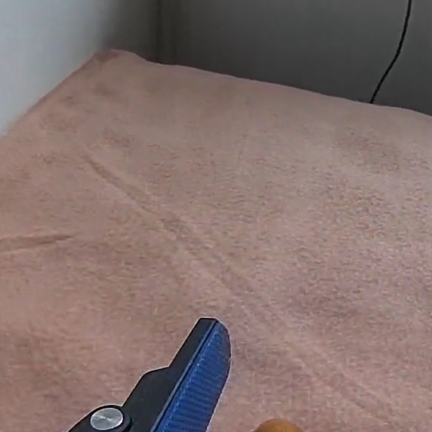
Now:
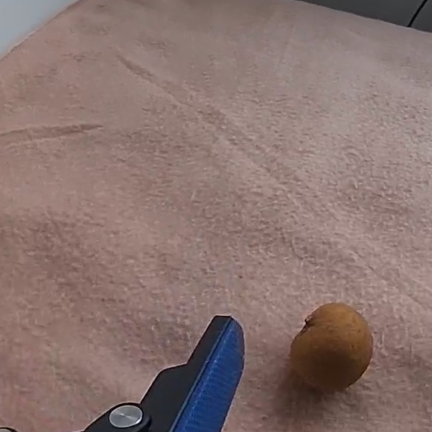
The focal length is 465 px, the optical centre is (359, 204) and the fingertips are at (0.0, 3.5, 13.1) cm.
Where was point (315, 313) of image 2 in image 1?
[259, 429]
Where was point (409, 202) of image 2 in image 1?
[358, 304]
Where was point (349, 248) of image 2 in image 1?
[297, 357]
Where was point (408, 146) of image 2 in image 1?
[360, 243]
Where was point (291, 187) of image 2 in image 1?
[244, 298]
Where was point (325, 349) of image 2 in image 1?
out of view
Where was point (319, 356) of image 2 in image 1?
out of view
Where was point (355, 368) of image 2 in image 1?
out of view
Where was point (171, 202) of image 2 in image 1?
[136, 317]
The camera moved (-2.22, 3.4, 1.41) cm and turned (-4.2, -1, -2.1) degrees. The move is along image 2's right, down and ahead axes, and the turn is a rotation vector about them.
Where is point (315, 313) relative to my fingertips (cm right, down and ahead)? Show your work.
Match in image 1: (259, 429)
Lens distortion: too large to triangulate
Estimated depth ~ 14.3 cm
Right of the camera = (x - centre x) * depth / focal length = (315 - 359) * 14.3 / 465 = -1.4 cm
Down from the camera = (y - centre y) * depth / focal length = (313 - 204) * 14.3 / 465 = 3.4 cm
From the fingertips = (right, down, depth) - fingertips = (-1.4, 3.4, 14.3) - (0.0, 3.5, 13.1) = (-1.4, -0.1, 1.2) cm
Between the fingers? maybe
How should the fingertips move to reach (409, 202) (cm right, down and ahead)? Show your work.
Match in image 1: (358, 304)
Lens distortion: small
Corrected for the turn = (358, 304) rotated by (4.2, 1, 2.1) degrees = (363, 269)
Shift in y = 269 - 202 = 67 px
Pixels from centre = 269 - 204 = 65 px
Depth = (focal length * move down - pixels from centre * move ahead) / shift = (465 * 3.4 - 65 * 1.41) / 67 = (1581 - 91.65) / 67 = 1489.35 / 67 = 22.2 cm
Right of the camera = (x - centre x) * depth / focal length = (409 - 359) * 22.2 / 465 = 2.4 cm
Down from the camera = (y - centre y) * depth / focal length = (202 - 204) * 22.2 / 465 = -0.1 cm
From the fingertips = (right, down, depth) - fingertips = (2.4, -0.1, 22.2) - (0.0, 3.5, 13.1) = (2.4, -3.6, 9.1) cm
Between the fingers? no
